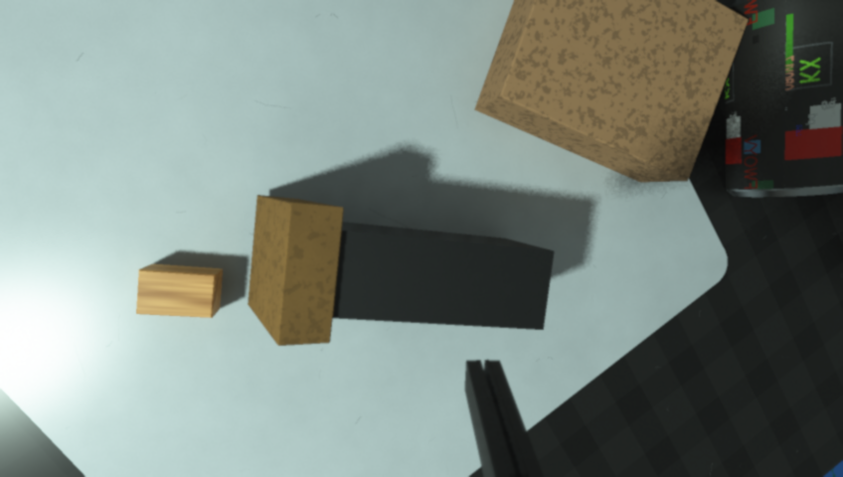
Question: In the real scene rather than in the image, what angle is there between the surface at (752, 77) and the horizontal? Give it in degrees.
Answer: 82°

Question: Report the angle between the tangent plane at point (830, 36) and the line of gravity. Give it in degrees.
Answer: 73°

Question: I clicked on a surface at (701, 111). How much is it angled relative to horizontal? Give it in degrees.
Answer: 0°

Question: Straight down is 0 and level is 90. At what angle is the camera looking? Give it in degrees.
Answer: 13°

